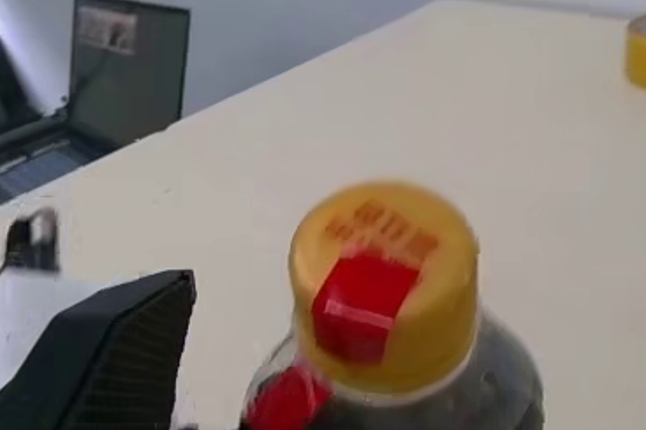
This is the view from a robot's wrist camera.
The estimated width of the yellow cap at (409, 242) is 2.8cm.
